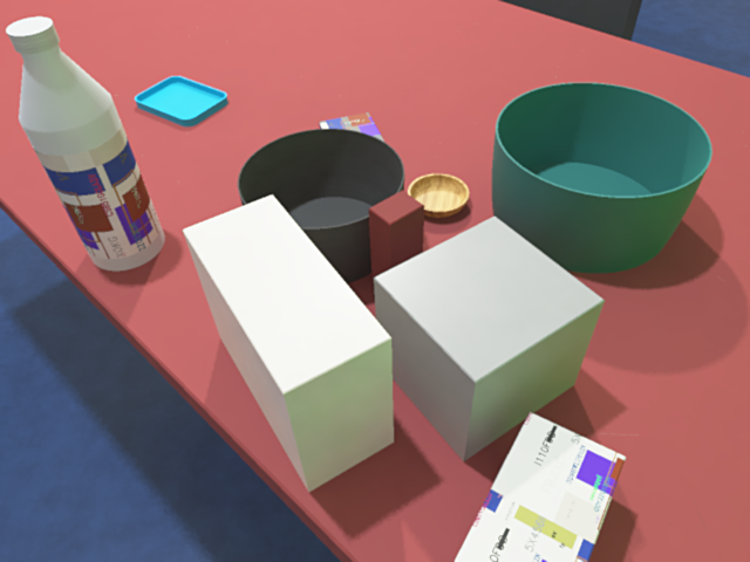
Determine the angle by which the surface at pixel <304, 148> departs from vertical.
~3 degrees
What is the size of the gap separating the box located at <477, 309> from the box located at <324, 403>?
~1.1 inches
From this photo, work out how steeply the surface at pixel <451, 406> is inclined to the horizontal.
~90 degrees
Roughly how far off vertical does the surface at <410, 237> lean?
~0 degrees
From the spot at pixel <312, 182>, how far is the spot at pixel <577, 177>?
~10.5 inches
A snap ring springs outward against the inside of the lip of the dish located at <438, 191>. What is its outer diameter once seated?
~2.1 inches
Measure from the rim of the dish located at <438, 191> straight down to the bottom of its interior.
~0.4 inches
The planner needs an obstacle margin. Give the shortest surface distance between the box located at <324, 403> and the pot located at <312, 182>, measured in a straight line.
~0.4 inches
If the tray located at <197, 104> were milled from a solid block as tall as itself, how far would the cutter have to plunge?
~0.3 inches
